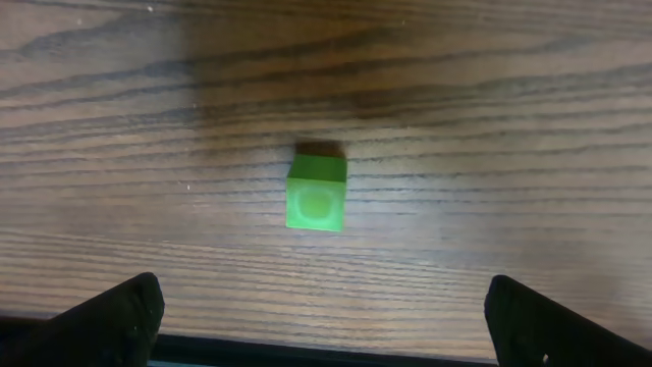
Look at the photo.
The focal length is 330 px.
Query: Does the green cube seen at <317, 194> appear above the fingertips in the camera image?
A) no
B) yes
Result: B
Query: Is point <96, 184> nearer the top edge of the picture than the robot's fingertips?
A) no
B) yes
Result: B
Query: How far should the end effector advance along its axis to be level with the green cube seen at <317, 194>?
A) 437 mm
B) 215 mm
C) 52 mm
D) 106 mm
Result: C
